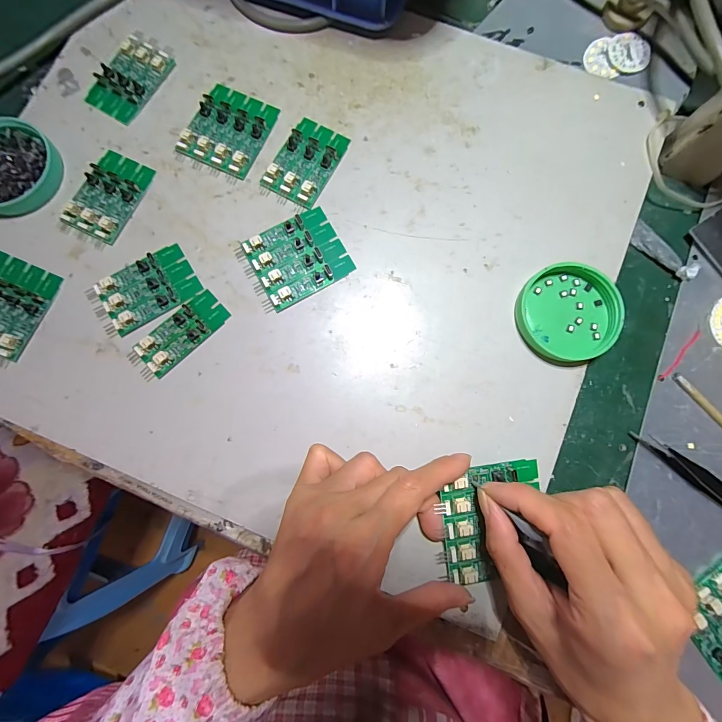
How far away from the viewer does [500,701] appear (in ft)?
1.129

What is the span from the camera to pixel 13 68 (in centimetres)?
26.7

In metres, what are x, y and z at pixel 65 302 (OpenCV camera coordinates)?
(-0.200, -0.039, 0.236)

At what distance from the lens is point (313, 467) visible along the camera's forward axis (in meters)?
0.207

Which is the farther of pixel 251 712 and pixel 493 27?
pixel 493 27

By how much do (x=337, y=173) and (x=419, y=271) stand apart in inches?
3.73

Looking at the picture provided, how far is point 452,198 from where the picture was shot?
251mm

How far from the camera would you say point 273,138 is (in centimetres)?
25.8

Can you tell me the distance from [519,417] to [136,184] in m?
0.309

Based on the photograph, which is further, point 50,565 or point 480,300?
point 50,565

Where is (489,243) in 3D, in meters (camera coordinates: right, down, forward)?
(0.091, -0.083, 0.247)

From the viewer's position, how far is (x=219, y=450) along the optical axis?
22.4 centimetres

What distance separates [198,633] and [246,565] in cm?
4.1

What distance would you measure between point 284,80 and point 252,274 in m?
0.156

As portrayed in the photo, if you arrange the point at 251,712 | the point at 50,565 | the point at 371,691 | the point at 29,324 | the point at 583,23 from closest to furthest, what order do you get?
the point at 251,712 < the point at 29,324 < the point at 583,23 < the point at 371,691 < the point at 50,565

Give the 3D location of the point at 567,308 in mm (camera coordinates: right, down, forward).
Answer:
(140, -35, 236)

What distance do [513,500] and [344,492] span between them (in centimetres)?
8.9

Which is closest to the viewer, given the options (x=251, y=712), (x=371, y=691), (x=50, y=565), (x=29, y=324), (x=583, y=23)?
(x=251, y=712)

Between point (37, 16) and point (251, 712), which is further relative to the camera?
point (37, 16)

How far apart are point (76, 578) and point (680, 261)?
0.757 metres

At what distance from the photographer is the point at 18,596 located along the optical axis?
1.357 ft

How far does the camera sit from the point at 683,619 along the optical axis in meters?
0.142

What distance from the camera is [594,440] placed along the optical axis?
0.769ft
